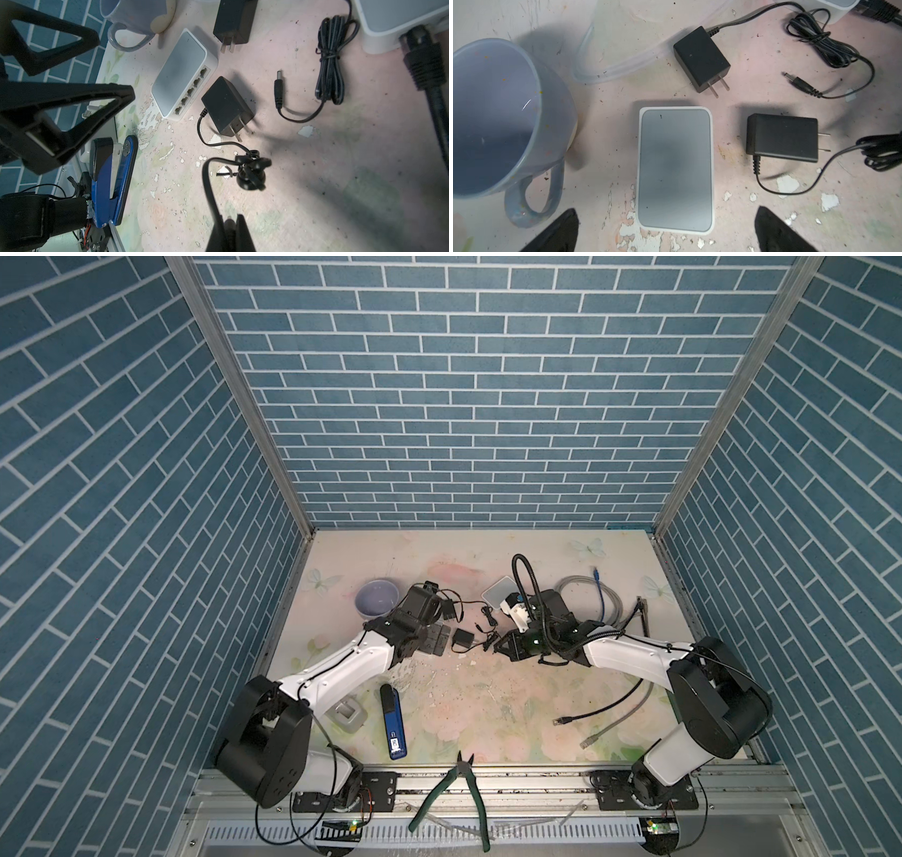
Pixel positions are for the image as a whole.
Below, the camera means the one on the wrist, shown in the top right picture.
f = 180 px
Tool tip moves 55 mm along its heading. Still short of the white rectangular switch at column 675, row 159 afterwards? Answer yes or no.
yes
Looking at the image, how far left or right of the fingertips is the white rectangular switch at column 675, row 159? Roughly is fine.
I'd say 11 mm right.
